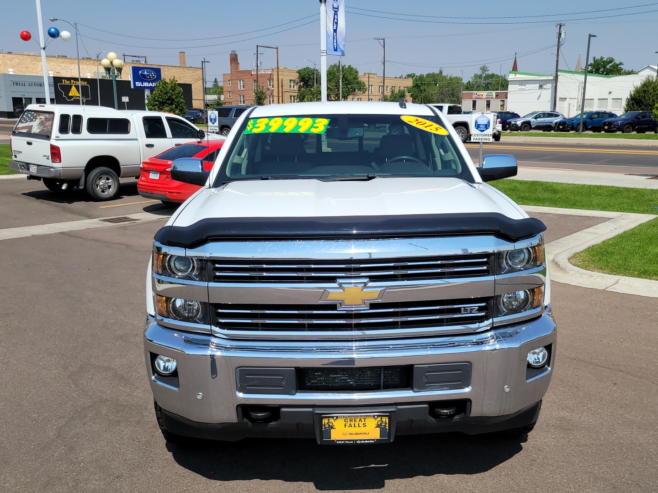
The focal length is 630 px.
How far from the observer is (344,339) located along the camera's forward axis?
2910mm

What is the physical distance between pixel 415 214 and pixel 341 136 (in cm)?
181

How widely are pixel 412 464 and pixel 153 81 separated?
116ft

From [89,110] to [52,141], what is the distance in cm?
113

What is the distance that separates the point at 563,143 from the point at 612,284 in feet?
103

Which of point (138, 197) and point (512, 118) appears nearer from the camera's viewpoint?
point (138, 197)

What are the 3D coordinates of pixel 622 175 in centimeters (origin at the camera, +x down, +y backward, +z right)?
(-217, -1861, 891)

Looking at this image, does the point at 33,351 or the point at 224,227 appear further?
the point at 33,351

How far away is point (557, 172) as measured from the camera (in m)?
19.5

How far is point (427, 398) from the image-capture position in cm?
287

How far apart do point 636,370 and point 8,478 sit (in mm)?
4236

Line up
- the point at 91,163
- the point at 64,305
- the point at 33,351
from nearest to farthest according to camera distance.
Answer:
1. the point at 33,351
2. the point at 64,305
3. the point at 91,163

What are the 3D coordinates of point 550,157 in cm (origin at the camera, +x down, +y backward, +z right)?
(-381, -2627, 945)

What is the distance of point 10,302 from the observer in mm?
6661

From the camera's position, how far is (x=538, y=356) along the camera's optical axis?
9.97ft

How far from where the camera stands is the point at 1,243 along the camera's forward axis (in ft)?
31.7

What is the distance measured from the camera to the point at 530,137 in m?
40.0

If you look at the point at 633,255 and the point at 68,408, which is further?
the point at 633,255

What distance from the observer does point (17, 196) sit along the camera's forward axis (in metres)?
14.6

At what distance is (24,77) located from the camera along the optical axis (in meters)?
75.5

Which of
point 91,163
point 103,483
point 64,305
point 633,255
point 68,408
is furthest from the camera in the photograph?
point 91,163

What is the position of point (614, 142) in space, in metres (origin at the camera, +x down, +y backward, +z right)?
(-6.02, -35.35, 16.46)

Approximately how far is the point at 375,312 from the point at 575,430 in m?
1.77
